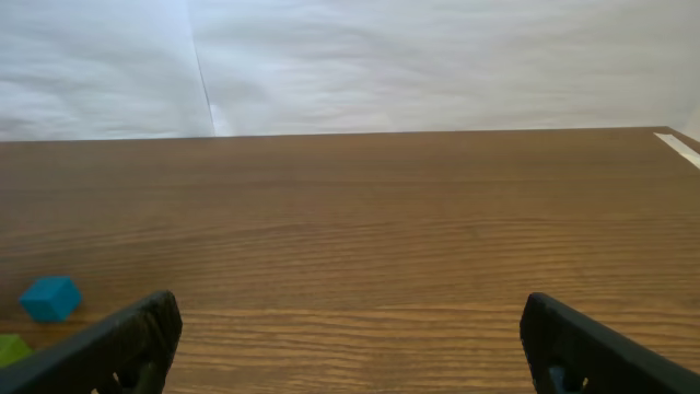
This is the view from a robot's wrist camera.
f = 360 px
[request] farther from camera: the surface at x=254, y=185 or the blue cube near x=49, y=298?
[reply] The surface at x=254, y=185
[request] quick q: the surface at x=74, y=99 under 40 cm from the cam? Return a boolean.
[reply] False
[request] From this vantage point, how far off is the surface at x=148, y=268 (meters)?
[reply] 0.356 m
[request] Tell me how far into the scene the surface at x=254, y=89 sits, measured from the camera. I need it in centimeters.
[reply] 58.7 cm
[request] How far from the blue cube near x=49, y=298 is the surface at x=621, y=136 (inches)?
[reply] 31.4 in
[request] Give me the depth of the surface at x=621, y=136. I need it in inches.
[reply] 23.7 in
